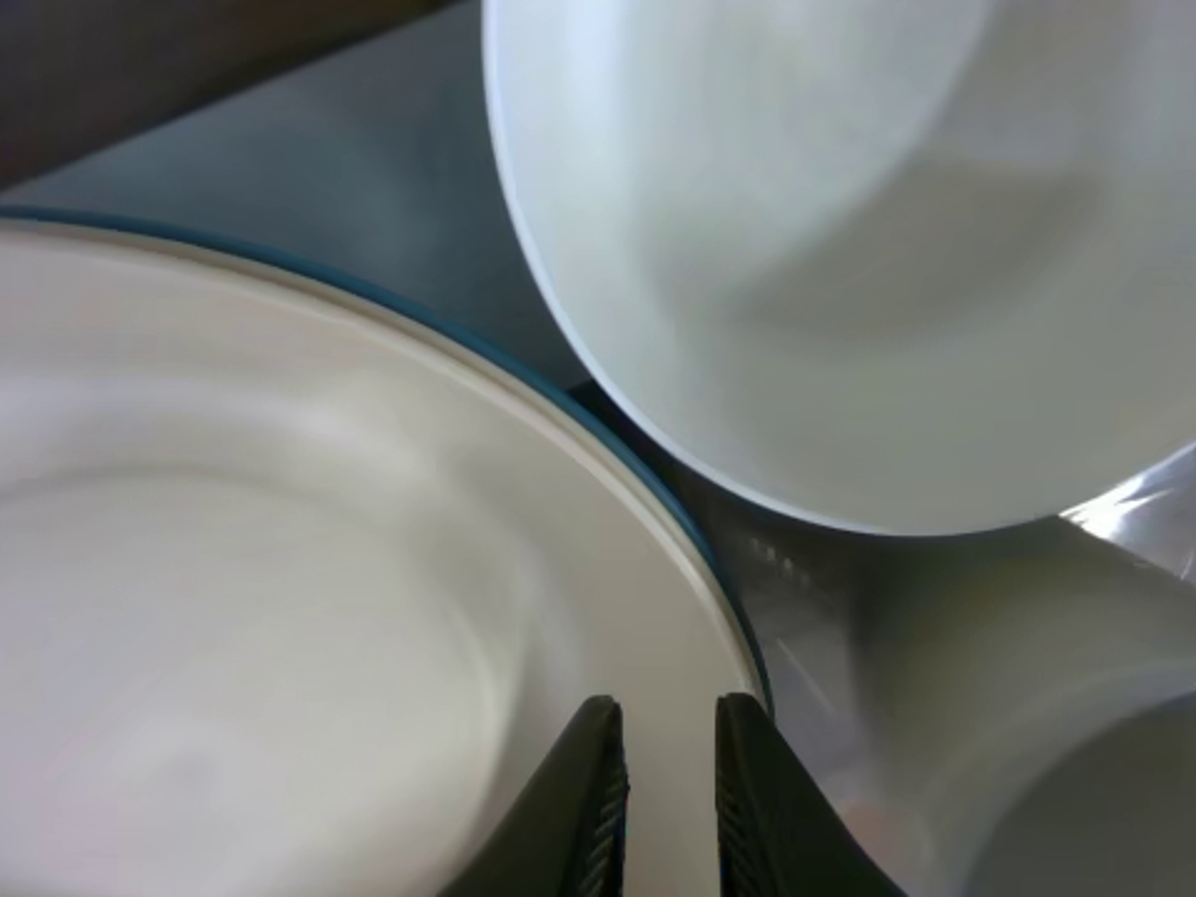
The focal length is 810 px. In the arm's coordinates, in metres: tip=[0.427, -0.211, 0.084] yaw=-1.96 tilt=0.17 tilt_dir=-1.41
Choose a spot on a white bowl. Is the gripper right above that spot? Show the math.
White bowl: at (950, 237)
Where the gripper would land: (643, 593)
Offset right in the picture ≈ 0.058 m
Offset up in the picture ≈ 0.050 m
Picture right, in the arm's axes = (cos(yaw), sin(yaw)) = (cos(-1.96), sin(-1.96)) = (-0.379, -0.925)
Picture up, in the arm's axes = (-sin(yaw), cos(yaw)) = (0.925, -0.379)
Move = offset right * picture right + offset up * picture up = 0.058 * (-0.379, -0.925) + 0.050 * (0.925, -0.379) = (0.024, -0.073) m
Goal = tip + move = (0.427, -0.211) + (0.024, -0.073) = (0.451, -0.284) m
Distance to move = sqrt(0.024^2 + (-0.073)^2) = 0.077 m
Lined up (within 0.02 m)? 0.077 >= 0.02, so no
